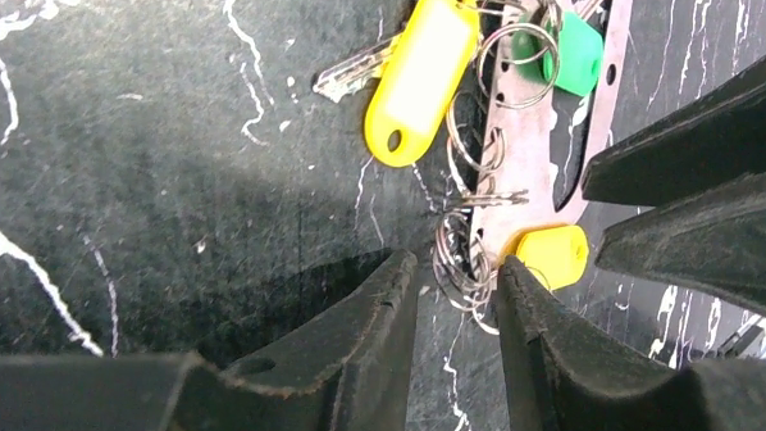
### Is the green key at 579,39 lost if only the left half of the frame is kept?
Yes

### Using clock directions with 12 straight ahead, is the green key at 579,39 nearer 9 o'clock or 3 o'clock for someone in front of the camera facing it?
9 o'clock

